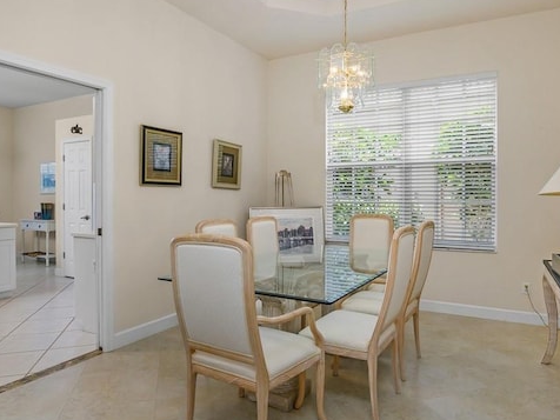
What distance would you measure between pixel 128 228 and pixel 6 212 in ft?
19.4

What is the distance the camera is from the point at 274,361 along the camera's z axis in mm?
1890

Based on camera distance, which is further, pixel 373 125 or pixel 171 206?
pixel 373 125

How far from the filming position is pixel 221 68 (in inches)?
175

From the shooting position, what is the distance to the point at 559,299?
6.86 feet

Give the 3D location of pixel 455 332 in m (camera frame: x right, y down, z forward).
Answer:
(1.61, 1.12, 3.57)

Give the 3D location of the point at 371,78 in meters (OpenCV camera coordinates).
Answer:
(0.70, -1.01, 2.99)

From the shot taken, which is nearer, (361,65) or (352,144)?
(361,65)

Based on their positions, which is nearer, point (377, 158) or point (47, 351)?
point (47, 351)

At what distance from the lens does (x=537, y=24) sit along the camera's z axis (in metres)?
3.63

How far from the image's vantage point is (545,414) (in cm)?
221

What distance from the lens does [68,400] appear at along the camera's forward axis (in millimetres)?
2545

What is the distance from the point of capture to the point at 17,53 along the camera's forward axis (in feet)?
8.76

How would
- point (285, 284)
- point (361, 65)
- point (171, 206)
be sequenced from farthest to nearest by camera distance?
1. point (171, 206)
2. point (361, 65)
3. point (285, 284)

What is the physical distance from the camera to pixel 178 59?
12.8 ft

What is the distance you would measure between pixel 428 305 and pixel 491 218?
3.72 ft

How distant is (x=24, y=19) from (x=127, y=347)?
8.25 ft

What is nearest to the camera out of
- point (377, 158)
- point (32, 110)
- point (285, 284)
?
point (285, 284)

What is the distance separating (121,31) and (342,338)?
9.69ft

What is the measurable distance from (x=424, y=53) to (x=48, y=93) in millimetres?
6028

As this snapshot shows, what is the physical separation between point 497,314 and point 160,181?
3521mm

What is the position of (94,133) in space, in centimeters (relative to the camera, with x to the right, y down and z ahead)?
(-148, -62, 330)

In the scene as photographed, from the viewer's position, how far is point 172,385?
2.71 m
